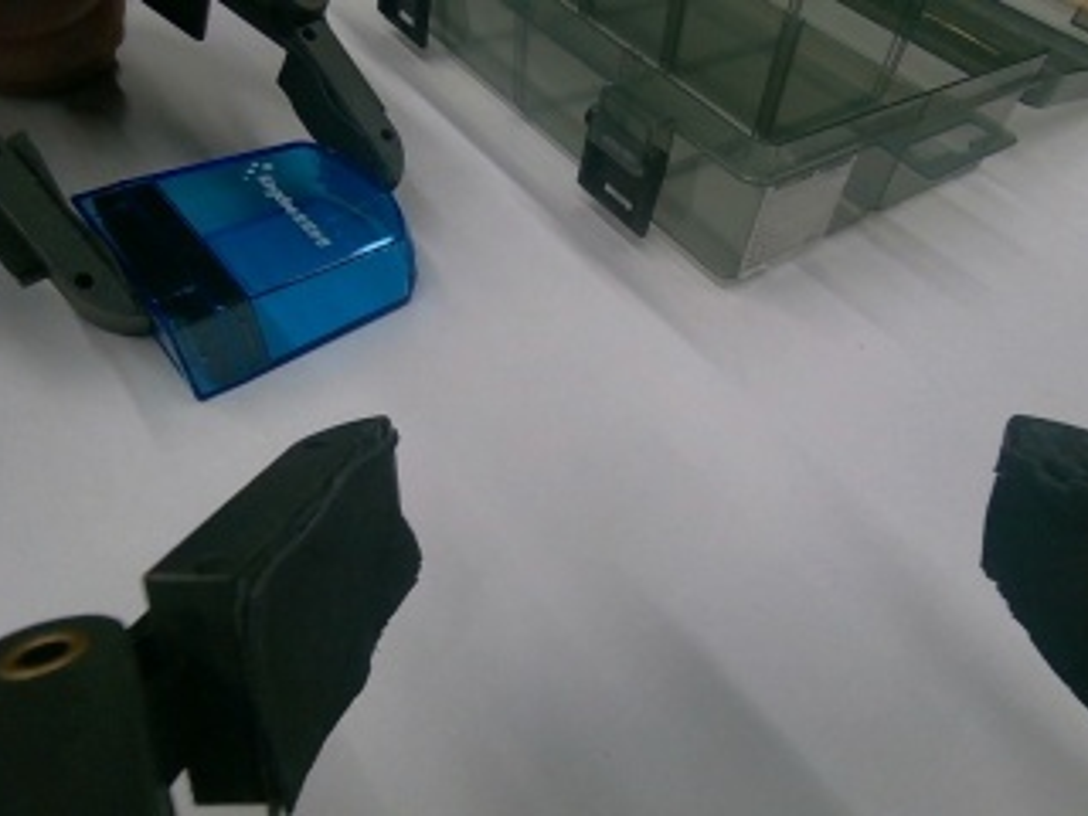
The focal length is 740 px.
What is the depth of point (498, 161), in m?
0.220
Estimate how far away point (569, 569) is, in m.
0.138
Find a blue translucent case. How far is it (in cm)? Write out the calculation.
Position in the image: (260, 246)
Edges: (142, 298), (376, 181)
Apparent span = sqrt((376 - 142)**2 + (298 - 181)**2) = 262 px
Real span ~ 5.8 cm
Depth = focal length * real span / apparent span = 740 * 5.8 / 262 = 16.4 cm
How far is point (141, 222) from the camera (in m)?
0.158
